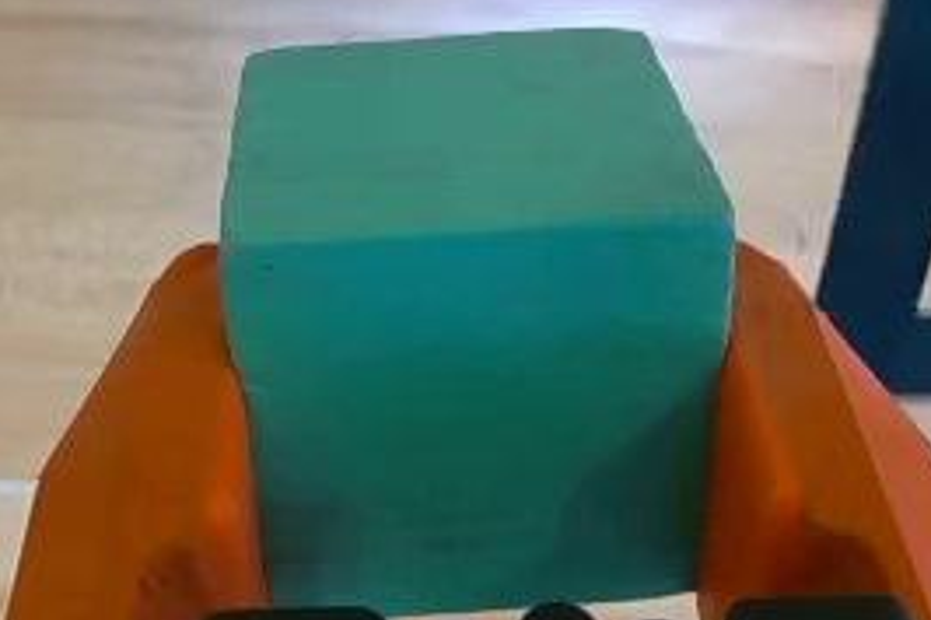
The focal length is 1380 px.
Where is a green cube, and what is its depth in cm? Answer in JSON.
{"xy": [474, 225], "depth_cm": 10.8}
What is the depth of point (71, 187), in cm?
24.0
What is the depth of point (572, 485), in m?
0.12
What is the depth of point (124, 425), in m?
0.11
